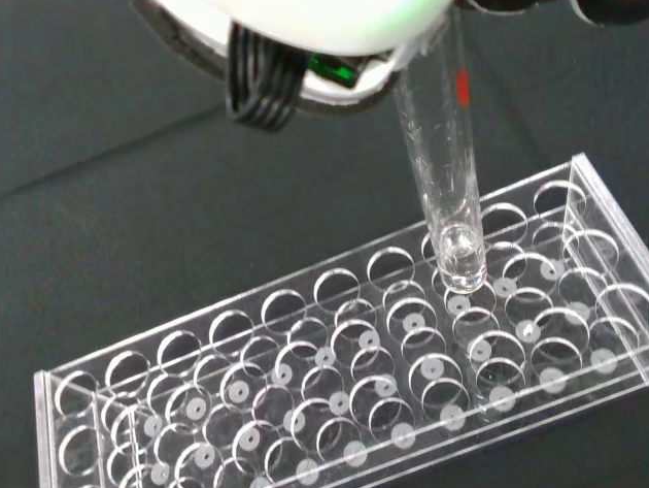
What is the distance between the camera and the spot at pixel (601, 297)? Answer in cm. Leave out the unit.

28.9

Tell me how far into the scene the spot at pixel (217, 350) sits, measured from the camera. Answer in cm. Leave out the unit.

32.4

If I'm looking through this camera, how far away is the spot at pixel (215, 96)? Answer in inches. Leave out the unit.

16.7

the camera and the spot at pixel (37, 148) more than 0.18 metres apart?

yes

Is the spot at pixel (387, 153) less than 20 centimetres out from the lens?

no

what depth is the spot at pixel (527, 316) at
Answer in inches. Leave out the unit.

11.7

